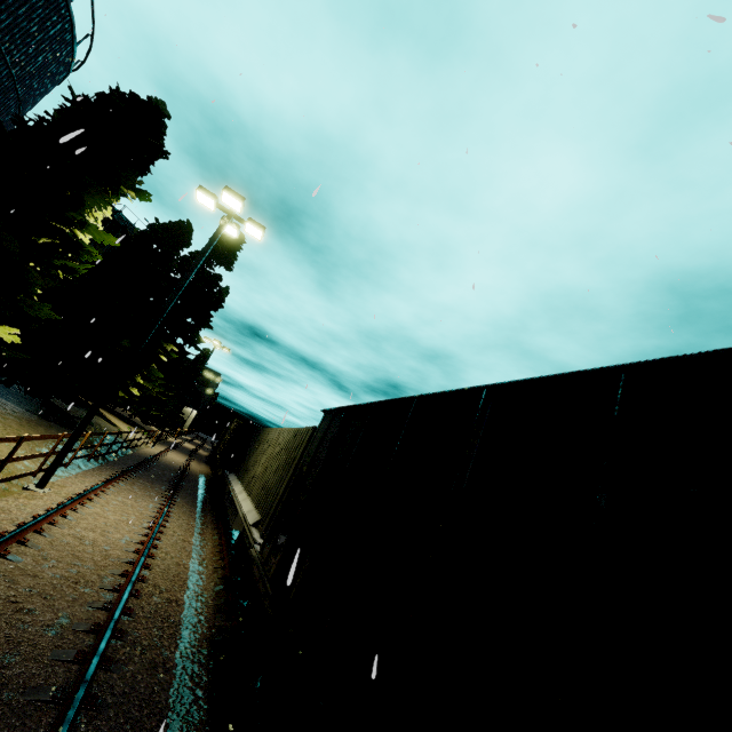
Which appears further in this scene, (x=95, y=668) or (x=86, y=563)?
(x=86, y=563)

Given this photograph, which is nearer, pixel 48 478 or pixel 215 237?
pixel 48 478

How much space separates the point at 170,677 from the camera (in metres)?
5.02

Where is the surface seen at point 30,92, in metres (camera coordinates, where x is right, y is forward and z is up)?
(-12.40, 13.52, 10.12)

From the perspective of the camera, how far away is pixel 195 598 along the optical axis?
7.52 meters

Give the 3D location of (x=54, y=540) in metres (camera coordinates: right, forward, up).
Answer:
(-6.04, 7.09, -3.38)

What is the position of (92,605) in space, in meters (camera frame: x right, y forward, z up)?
(-4.18, 5.59, -3.66)

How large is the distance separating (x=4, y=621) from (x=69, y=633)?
0.73 m

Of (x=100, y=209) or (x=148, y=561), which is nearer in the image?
(x=148, y=561)

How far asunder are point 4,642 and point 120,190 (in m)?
9.44

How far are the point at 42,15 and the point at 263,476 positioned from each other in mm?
16535

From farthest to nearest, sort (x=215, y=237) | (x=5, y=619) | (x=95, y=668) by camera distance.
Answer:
1. (x=215, y=237)
2. (x=5, y=619)
3. (x=95, y=668)

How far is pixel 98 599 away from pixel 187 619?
157cm

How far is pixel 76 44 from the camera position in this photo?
550 inches

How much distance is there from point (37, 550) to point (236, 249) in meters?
29.0

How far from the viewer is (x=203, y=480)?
24.1 m

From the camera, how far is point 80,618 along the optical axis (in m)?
5.21

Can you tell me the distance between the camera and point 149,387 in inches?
1348

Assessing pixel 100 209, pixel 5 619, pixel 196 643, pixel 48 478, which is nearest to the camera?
pixel 5 619

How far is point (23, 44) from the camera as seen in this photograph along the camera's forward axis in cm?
1186

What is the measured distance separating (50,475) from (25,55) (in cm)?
1378

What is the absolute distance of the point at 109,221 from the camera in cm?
2461

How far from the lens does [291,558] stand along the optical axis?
17.1 ft
